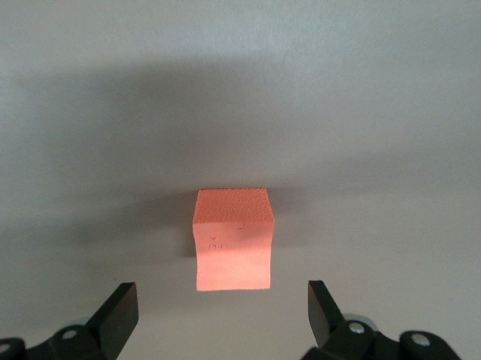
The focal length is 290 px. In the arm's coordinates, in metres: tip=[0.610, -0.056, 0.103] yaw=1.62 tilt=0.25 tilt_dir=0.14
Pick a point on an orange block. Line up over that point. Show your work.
Orange block: at (233, 224)
Where the gripper would land: (224, 241)
Gap right in the picture ≈ 0.006 m
Gap up in the picture ≈ 0.014 m
Picture right, in the arm's axes = (cos(yaw), sin(yaw)) = (cos(1.62), sin(1.62)) = (-0.049, 0.999)
Picture up, in the arm's axes = (-sin(yaw), cos(yaw)) = (-0.999, -0.049)
Move = gap right × picture right + gap up × picture up = 0.006 × (-0.049, 0.999) + 0.014 × (-0.999, -0.049) = (-0.014, 0.005) m
Goal = tip + move = (0.610, -0.056) + (-0.014, 0.005) = (0.596, -0.051) m
Length of the move = √((-0.014)² + 0.005²) = 0.015 m
Lined up before moving (within 0.02 m)? 0.015 < 0.02, so yes
